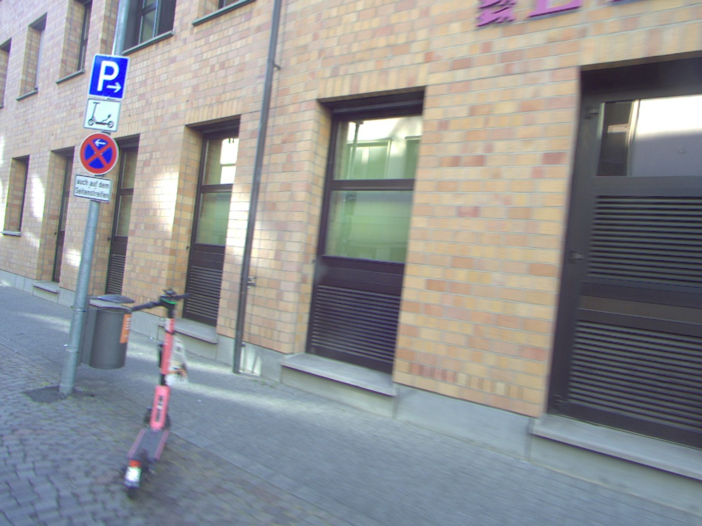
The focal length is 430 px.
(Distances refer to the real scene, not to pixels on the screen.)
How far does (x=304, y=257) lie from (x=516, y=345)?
280cm

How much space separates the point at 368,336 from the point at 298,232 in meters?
1.54

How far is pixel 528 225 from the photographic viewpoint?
4.06 metres

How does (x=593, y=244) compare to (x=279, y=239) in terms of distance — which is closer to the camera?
(x=593, y=244)

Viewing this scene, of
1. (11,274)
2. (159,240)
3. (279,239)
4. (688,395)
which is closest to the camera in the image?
(688,395)

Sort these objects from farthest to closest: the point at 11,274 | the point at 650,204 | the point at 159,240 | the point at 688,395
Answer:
1. the point at 11,274
2. the point at 159,240
3. the point at 650,204
4. the point at 688,395

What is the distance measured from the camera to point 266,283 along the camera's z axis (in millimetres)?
5801

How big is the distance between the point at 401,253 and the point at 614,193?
2.32 metres

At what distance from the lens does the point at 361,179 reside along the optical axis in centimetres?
551

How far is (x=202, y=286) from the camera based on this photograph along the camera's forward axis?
7294 millimetres

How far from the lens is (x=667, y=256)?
3.77m

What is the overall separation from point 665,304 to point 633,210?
86cm

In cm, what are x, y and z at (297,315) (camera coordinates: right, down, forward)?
(-69, 65, 557)

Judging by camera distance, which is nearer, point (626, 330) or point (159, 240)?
point (626, 330)

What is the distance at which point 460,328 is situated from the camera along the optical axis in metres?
4.31

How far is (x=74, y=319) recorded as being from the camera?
831 centimetres

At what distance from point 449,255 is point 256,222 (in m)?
2.82

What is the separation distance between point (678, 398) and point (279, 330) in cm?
424

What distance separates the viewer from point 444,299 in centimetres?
443

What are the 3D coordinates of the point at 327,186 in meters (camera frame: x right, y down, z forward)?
(-0.31, -0.98, 5.78)

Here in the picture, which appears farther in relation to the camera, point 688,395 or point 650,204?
point 650,204

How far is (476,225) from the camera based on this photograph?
170 inches

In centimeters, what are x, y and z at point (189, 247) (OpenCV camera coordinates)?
(-279, -26, 760)
